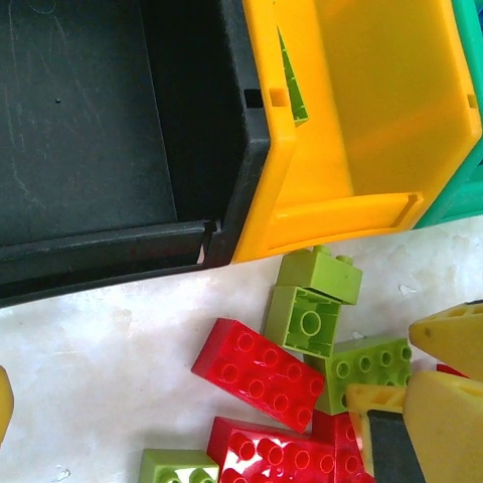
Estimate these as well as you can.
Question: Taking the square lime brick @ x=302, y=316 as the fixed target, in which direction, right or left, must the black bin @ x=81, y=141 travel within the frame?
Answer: Right

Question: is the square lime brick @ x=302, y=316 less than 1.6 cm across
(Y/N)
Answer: N

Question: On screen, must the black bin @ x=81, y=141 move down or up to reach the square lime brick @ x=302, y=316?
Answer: Down

